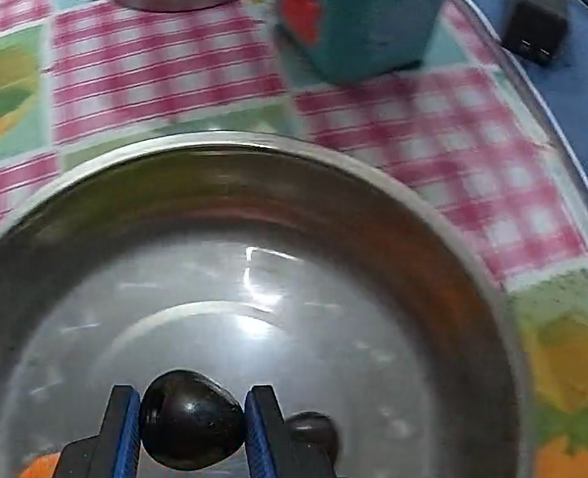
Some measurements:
- The black adapter @ (536, 10) vs the bowl @ (350, 205): is the first one nearer the camera?
- No.
- depth from camera for the dark plum @ (193, 420)
I need it in centimeters.
- 10.4 centimeters.
- Pixel (489, 232): more than 54 centimeters from the lens or not?
- No.
- Could you estimate how far pixel (450, 296) is from the camera in centimeters?
- 18.2 centimeters.
- Please tell me the depth of pixel (184, 300) as seen from the camera. I need it in centimeters.
- 19.9 centimeters.
